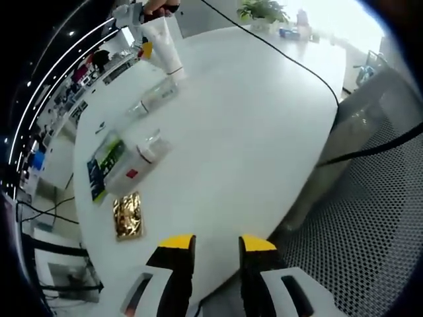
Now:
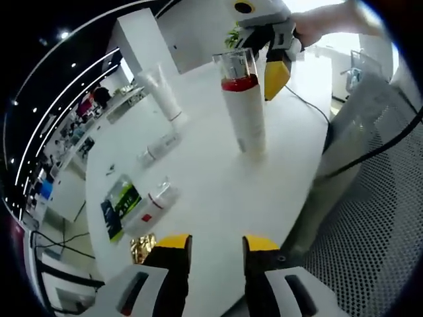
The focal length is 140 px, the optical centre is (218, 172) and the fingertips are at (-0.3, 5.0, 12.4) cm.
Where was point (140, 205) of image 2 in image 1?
[126, 159]
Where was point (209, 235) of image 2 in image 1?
[199, 197]
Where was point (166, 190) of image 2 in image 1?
[155, 142]
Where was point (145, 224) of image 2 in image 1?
[129, 181]
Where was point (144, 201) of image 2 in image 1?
[130, 154]
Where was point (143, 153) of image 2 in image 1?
[135, 106]
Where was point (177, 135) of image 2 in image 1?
[175, 87]
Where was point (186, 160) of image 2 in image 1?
[182, 113]
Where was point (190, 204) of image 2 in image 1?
[180, 159]
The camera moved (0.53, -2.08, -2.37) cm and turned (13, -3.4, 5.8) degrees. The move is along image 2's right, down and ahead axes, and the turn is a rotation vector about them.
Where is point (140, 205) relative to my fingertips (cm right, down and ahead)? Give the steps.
Same point in image 1: (126, 159)
Lens distortion: too large to triangulate
Estimated depth ≈ 19.5 cm
Right of the camera ≈ -12.4 cm
Down from the camera ≈ 5.3 cm
Offset = (right, down, depth) - fingertips = (-12.4, 5.3, 19.5) - (-0.3, 5.0, 12.4) = (-12.1, 0.3, 7.1) cm
Between the fingers? no
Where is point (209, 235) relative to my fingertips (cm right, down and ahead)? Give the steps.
Same point in image 1: (199, 197)
Lens distortion: small
Corrected for the turn = (199, 197) rotated by (-13, 3.4, -5.8) degrees = (211, 233)
Parallax in x = 211 - 209 = 2 px, too small to triangulate
Estimated depth ≈ 16.9 cm
Right of the camera ≈ -1.2 cm
Down from the camera ≈ 8.2 cm
Offset = (right, down, depth) - fingertips = (-1.2, 8.2, 16.9) - (-0.3, 5.0, 12.4) = (-0.9, 3.2, 4.5) cm
Between the fingers? no
